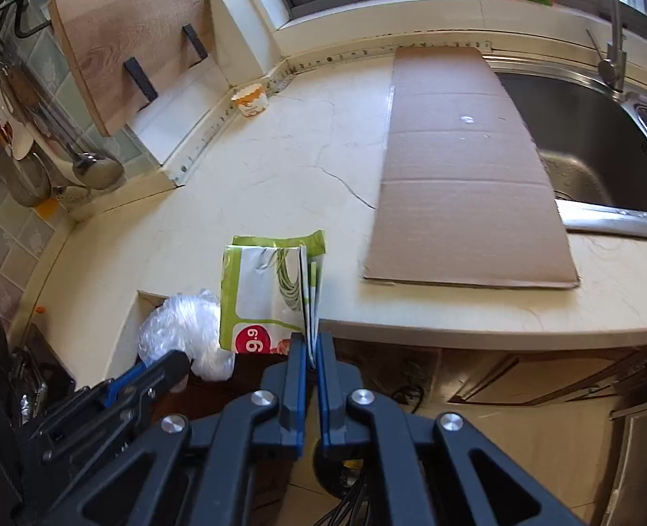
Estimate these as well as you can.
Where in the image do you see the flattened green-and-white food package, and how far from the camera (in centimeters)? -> (273, 294), 13.2 cm
